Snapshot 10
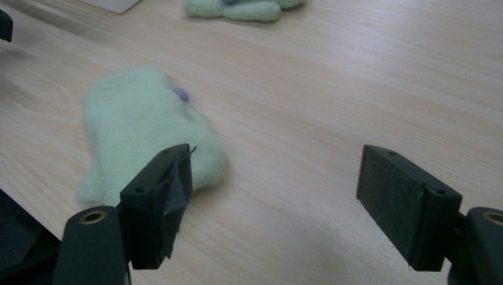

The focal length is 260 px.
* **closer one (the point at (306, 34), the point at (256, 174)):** The point at (256, 174)
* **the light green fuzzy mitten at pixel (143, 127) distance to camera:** 14.6 centimetres
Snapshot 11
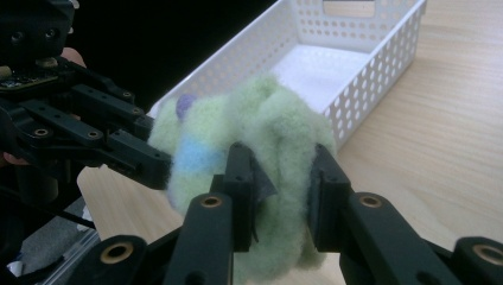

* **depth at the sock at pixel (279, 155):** 8.3 centimetres
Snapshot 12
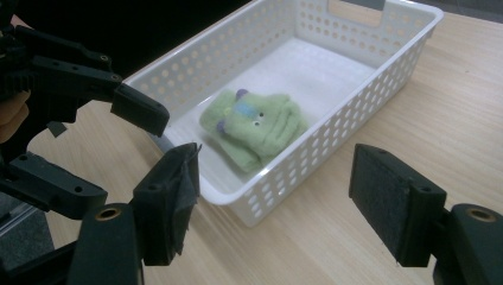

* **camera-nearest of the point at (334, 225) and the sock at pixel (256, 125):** The point at (334, 225)
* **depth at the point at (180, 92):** 34.4 centimetres
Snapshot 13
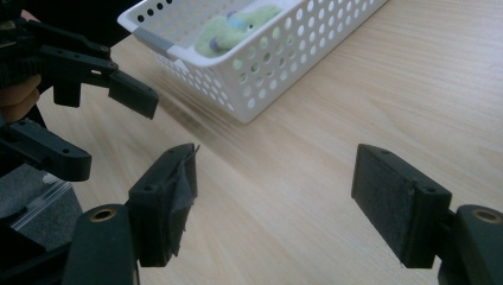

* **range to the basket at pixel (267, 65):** 23.1 centimetres
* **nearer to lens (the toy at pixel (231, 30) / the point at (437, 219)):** The point at (437, 219)
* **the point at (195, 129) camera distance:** 27.6 centimetres
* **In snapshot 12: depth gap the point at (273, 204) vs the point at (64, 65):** 8.0 centimetres
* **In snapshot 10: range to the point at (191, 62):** 21.0 centimetres
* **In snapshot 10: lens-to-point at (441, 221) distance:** 6.6 centimetres
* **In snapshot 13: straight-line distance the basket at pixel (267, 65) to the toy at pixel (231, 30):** 8.3 centimetres
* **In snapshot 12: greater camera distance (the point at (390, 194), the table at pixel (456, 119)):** The table at pixel (456, 119)
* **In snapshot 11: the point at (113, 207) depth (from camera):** 36.4 centimetres
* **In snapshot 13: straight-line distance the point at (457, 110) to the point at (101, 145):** 35.9 centimetres
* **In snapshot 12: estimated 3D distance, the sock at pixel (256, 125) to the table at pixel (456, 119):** 21.2 centimetres
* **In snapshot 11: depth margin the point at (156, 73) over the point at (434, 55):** 59.9 centimetres
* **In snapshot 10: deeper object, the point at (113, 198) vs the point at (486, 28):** The point at (486, 28)
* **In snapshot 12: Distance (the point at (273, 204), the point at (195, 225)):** 8.4 centimetres
